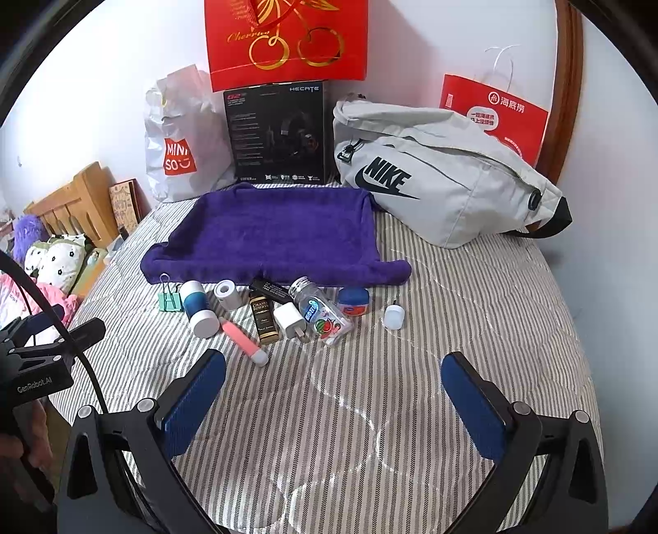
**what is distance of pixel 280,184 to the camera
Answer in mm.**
approximately 539 millimeters

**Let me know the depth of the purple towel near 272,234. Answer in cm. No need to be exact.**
approximately 40 centimeters

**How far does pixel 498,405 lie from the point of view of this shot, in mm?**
approximately 65 millimeters

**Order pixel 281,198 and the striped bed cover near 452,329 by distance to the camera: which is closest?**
the striped bed cover near 452,329

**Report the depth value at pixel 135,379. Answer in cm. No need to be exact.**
approximately 23 centimeters

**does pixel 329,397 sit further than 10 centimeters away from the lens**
yes

